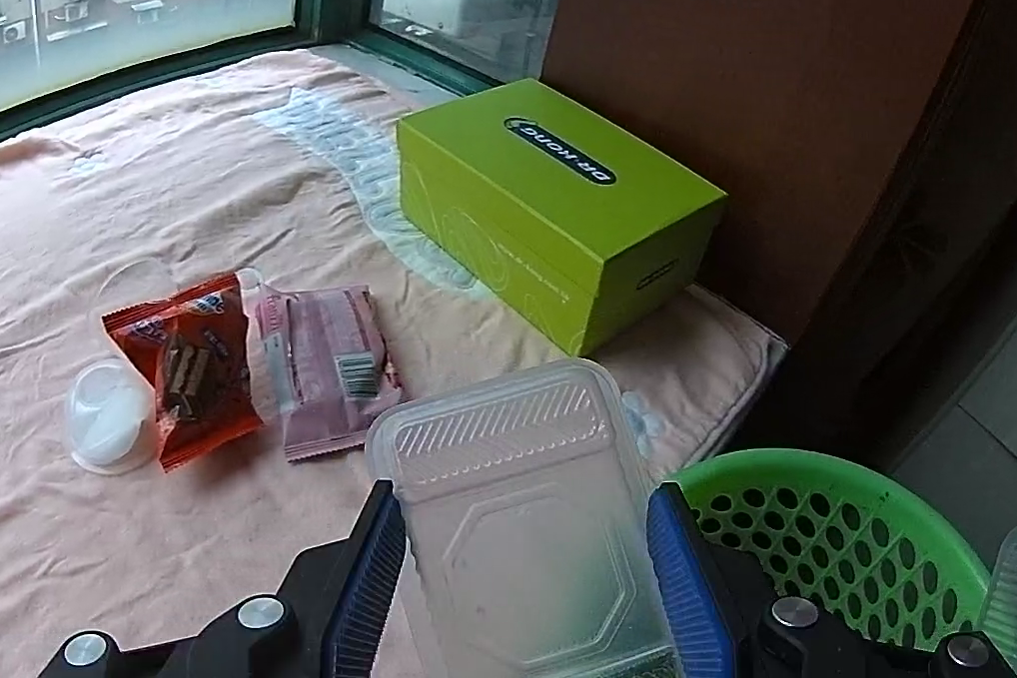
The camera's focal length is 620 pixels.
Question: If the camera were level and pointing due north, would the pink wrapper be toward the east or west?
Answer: West.

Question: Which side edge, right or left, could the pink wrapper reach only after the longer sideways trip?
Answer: Right.

